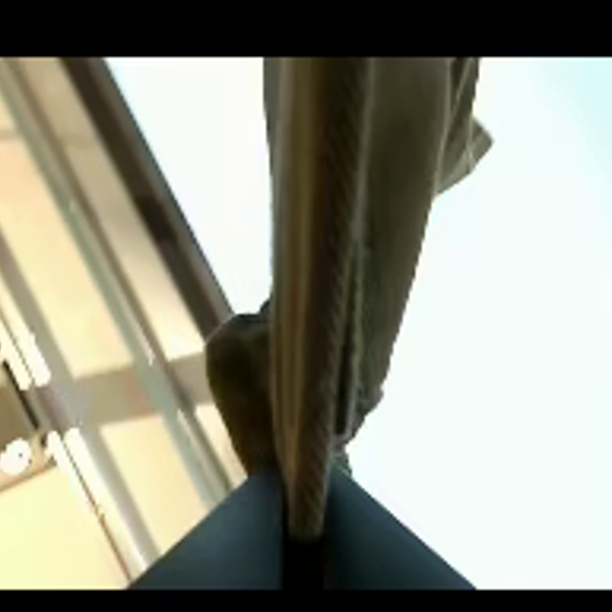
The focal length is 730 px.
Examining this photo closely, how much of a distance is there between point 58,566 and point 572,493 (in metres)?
0.370

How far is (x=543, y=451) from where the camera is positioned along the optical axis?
0.526 m

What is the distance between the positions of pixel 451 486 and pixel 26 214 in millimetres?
360

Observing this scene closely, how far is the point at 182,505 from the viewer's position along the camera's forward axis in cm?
50.1

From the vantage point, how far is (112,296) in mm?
511

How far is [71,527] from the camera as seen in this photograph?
492 mm

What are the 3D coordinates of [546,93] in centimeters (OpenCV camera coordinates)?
(17.4, -15.3, 55.0)

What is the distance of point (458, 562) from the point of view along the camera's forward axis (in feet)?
1.694

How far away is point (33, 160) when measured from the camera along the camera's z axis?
517 mm

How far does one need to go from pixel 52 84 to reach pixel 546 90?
35.5 cm

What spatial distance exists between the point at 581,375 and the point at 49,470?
385 millimetres

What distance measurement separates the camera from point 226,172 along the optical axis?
53.7cm

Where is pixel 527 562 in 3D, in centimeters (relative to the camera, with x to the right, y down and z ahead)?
(16.0, 18.5, 51.8)

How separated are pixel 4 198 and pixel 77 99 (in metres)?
0.087

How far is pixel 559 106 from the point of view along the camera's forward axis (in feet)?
1.804

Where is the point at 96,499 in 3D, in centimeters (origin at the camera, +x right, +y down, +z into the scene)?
(-14.6, 13.5, 49.4)

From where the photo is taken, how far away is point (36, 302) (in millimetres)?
502
